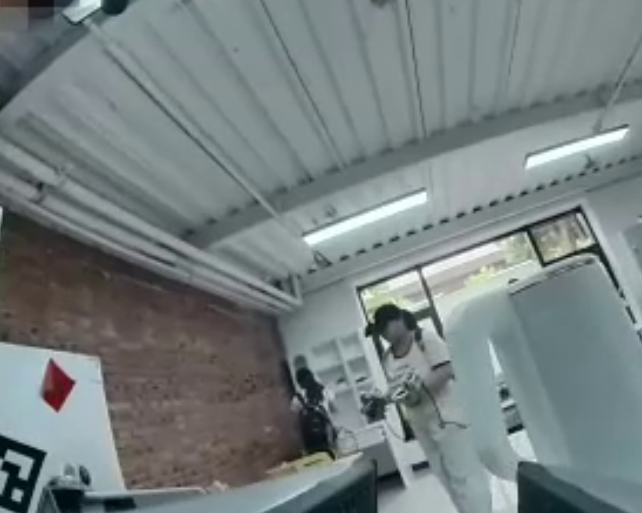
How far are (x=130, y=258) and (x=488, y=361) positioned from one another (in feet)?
10.165

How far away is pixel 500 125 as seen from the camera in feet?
8.877

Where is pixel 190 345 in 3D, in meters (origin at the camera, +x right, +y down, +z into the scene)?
(-1.187, 0.767, 3.210)

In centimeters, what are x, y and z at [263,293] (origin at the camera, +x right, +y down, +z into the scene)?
(-67.8, 43.2, 427.1)

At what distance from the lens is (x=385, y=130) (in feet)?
9.058

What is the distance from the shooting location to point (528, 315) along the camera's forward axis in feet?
0.766

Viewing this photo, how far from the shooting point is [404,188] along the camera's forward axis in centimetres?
360.2

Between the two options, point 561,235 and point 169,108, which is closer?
point 169,108

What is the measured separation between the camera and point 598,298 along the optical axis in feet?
0.707

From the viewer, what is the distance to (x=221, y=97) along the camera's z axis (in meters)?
2.224

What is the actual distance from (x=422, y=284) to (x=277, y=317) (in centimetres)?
202.8

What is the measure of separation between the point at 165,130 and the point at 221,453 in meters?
2.508

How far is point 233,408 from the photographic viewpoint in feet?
10.876

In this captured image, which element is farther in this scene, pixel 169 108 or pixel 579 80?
pixel 579 80

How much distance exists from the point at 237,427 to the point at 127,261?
1.745 m

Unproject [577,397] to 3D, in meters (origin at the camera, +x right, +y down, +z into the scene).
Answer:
(0.186, 0.107, 0.202)

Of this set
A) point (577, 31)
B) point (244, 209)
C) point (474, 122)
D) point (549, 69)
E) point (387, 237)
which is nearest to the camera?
point (577, 31)

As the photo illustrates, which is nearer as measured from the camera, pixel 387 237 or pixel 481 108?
pixel 481 108

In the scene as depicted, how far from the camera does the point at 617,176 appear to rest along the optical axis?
3491 mm

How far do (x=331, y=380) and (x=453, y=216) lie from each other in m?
2.558

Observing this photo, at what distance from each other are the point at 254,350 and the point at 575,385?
163.86 inches

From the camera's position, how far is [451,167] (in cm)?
331.3

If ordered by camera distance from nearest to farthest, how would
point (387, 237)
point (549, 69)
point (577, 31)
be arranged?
point (577, 31)
point (549, 69)
point (387, 237)
